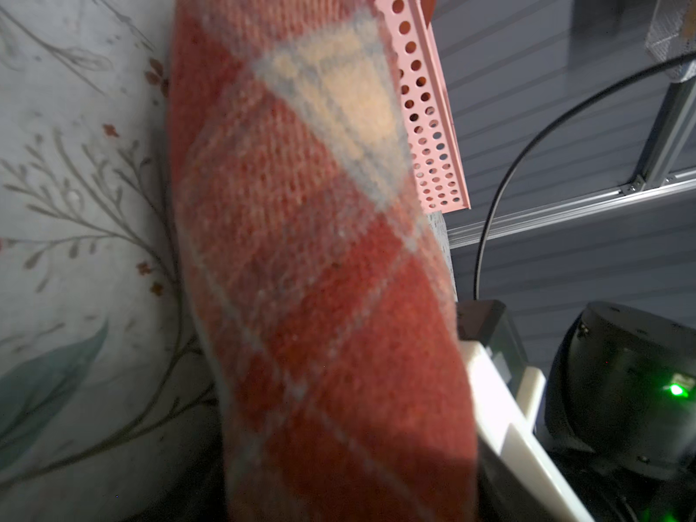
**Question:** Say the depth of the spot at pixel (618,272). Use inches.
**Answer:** 28.0

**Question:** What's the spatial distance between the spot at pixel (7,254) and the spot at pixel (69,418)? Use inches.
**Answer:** 1.4

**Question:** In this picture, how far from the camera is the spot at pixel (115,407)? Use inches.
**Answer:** 2.8

